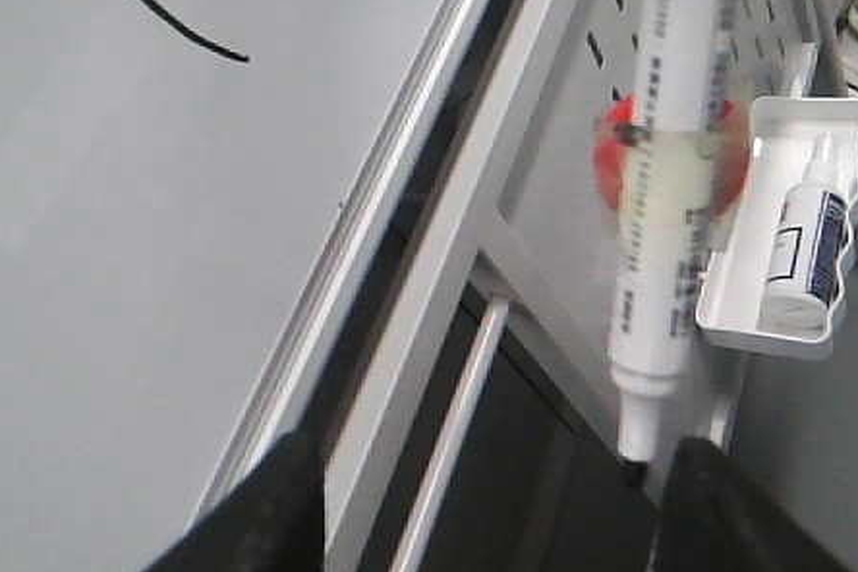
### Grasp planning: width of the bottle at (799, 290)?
Roughly 0.040 m.

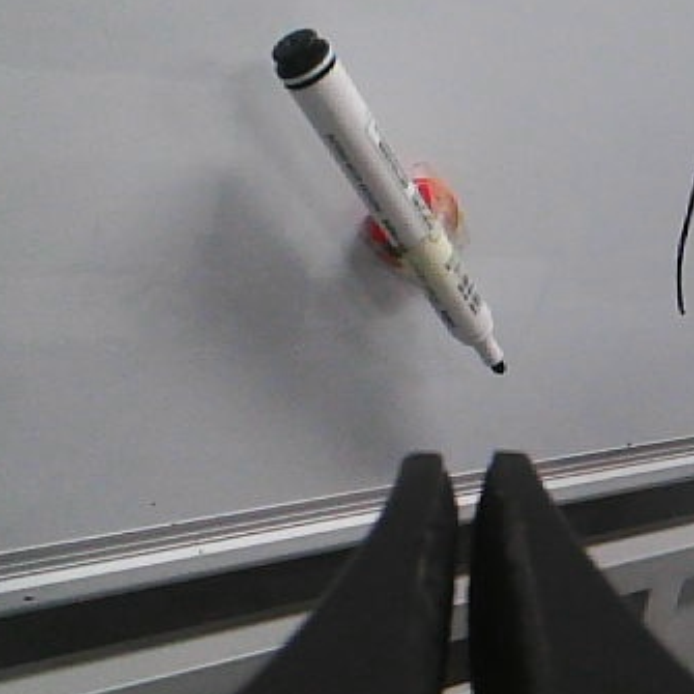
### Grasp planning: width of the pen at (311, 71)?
Roughly 0.014 m.

